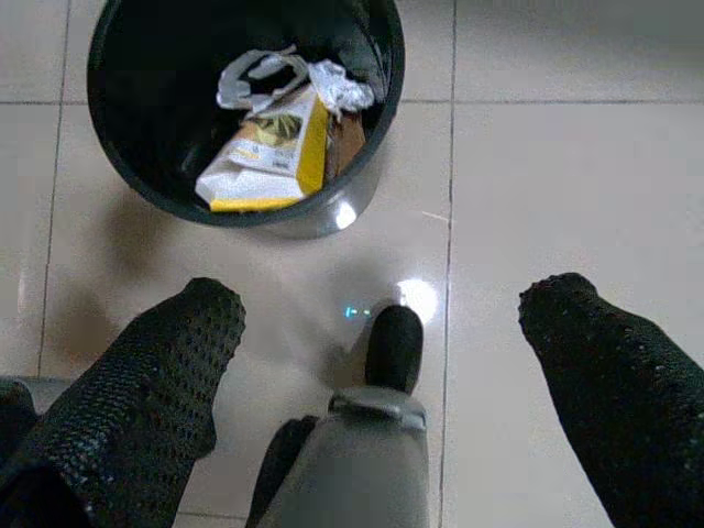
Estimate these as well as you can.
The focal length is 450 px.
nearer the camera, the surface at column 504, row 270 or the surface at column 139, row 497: The surface at column 139, row 497
